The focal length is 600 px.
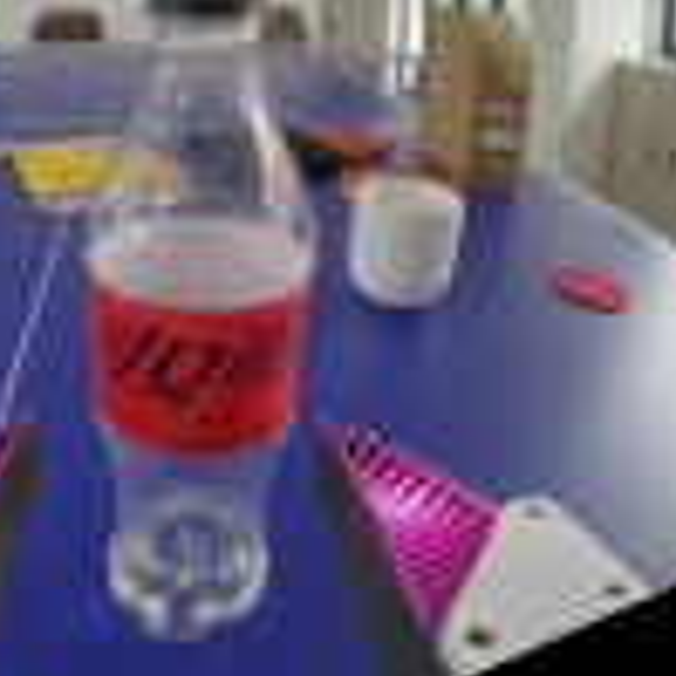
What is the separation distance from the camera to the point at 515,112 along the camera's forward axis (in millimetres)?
791

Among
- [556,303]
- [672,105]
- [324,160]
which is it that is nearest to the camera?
[556,303]

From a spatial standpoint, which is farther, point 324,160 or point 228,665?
point 324,160

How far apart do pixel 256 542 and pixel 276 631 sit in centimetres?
5.6

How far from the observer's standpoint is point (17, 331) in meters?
0.39

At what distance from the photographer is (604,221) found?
29.77 inches

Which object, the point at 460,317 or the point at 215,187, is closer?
the point at 215,187

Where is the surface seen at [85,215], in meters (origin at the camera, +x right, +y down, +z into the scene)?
(-0.273, -0.130, 0.599)

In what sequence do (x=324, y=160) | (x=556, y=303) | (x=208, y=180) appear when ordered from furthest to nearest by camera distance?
(x=324, y=160)
(x=556, y=303)
(x=208, y=180)

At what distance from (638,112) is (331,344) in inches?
122.63

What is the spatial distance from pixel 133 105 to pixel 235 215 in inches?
47.41

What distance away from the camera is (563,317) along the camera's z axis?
510 millimetres

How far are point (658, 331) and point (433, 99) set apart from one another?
1.969 feet

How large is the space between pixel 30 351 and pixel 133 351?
0.908 feet

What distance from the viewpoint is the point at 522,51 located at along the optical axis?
0.80 meters

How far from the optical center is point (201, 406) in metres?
0.15

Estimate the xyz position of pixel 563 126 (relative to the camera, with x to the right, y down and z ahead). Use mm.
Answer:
(1281, -1043, 2946)

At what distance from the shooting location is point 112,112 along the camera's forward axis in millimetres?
1077

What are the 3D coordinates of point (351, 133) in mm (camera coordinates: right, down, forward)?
(33, -363, 1035)

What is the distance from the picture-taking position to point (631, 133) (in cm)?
288.3

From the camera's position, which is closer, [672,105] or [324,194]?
[324,194]

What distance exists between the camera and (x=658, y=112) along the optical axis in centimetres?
265.3

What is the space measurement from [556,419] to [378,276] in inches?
7.42
